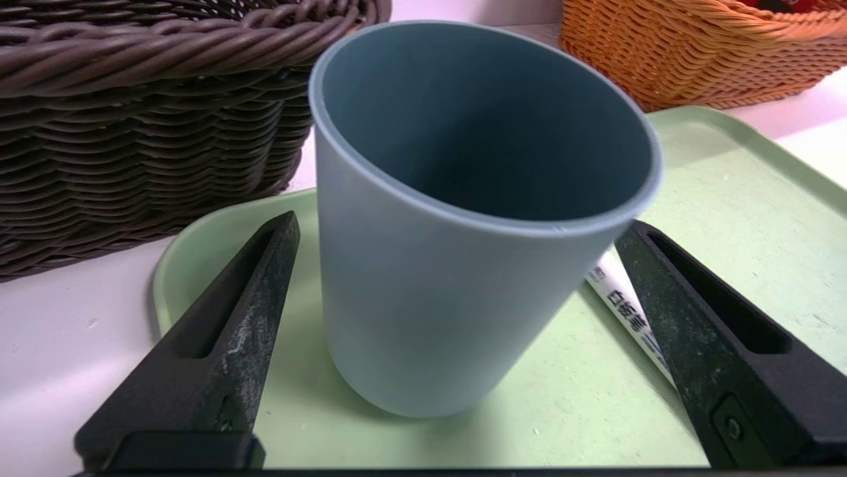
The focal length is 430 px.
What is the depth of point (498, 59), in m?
0.109
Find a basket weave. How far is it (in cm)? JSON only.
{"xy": [716, 53], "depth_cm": 26.1}
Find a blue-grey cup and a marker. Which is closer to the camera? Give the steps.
Blue-grey cup: at (490, 158), depth ≈ 12.9 cm
Marker: at (607, 279), depth ≈ 18.4 cm
Depths: 12.9 < 18.4
Closer: blue-grey cup
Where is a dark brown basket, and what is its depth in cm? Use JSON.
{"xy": [157, 116], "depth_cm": 11.6}
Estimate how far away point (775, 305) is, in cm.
21.1
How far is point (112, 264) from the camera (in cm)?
16.4
